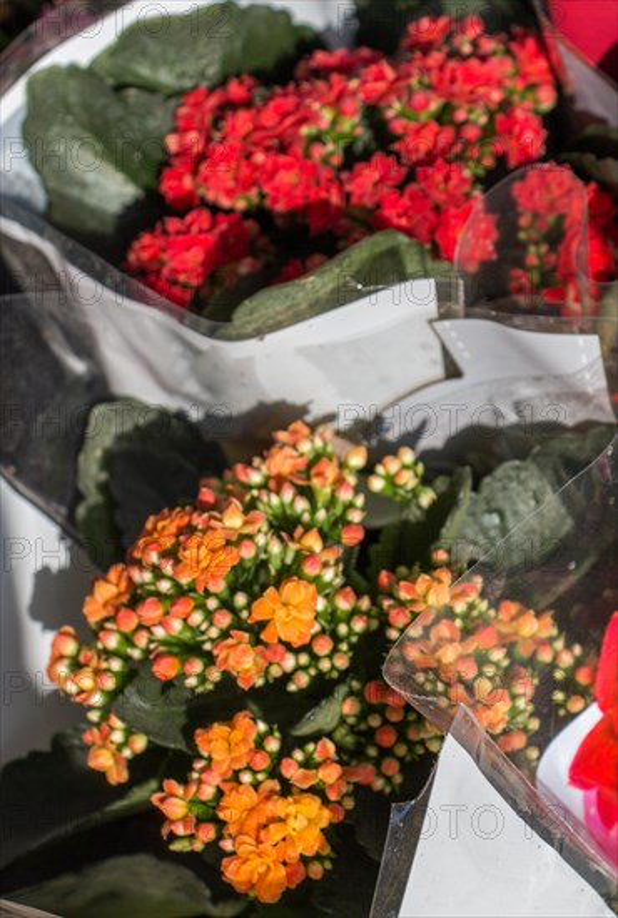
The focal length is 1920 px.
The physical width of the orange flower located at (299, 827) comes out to 0.016 metres.
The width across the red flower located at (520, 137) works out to 0.016 metres.
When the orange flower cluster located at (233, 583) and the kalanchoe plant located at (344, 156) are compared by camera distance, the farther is the kalanchoe plant.
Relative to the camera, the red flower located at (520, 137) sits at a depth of 0.570 metres.
